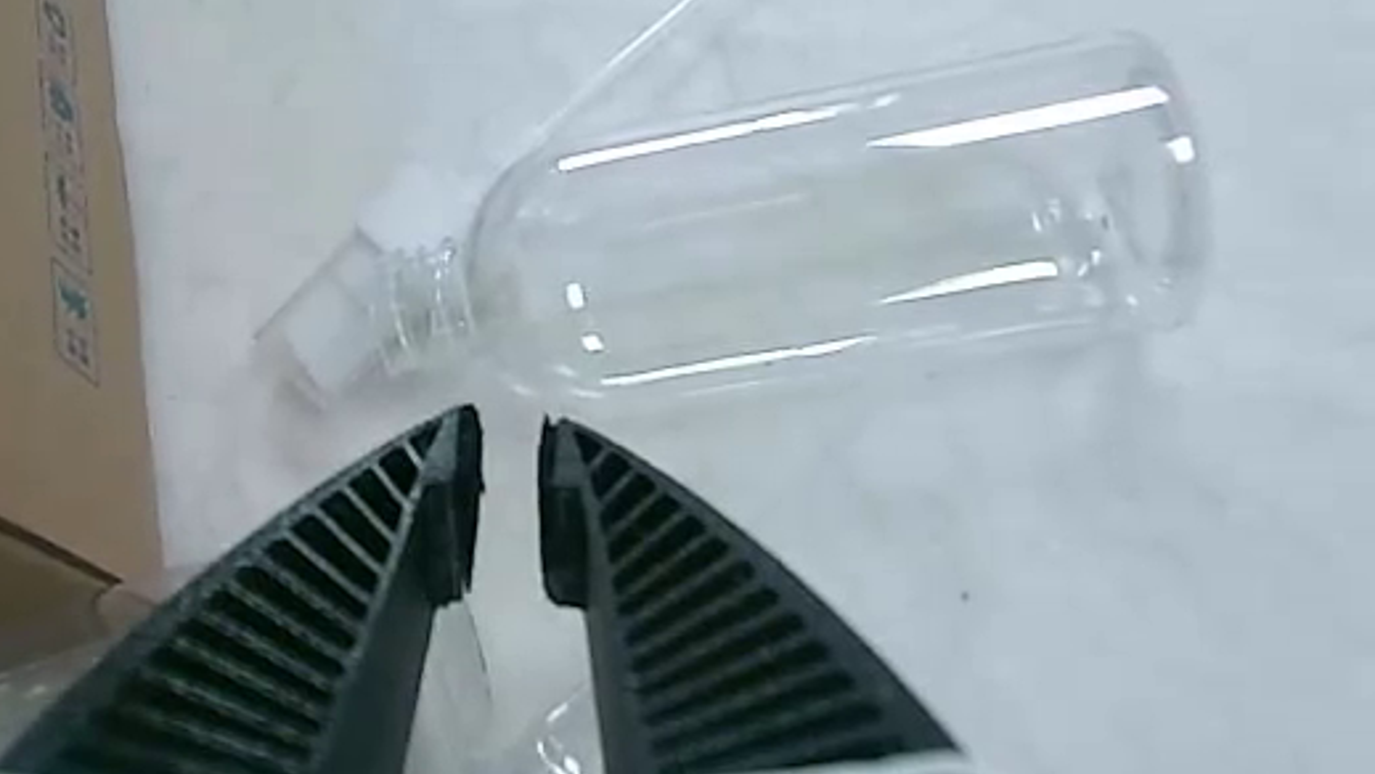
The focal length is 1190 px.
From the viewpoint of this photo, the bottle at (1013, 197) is 19.8 cm away.
